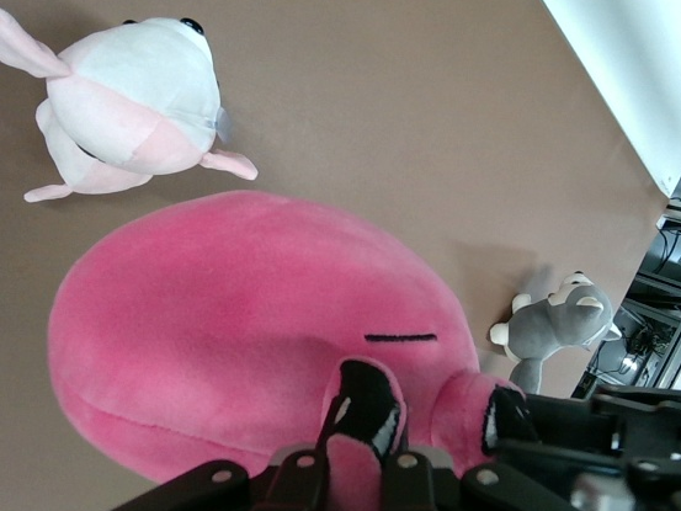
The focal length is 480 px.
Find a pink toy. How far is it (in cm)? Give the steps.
Pixel: (206, 325)
Edges: (61, 285), (522, 432)
Size in pixels = √((522 - 61)² + (432 - 285)²) = 484 px
Physical size ≈ 17.6 cm
Distance from the camera = focal length × physical size / size in pixels = 480 × 17.6 / 484 = 17.5 cm
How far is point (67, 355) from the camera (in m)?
0.165
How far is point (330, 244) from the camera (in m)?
0.188
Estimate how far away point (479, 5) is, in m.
0.630
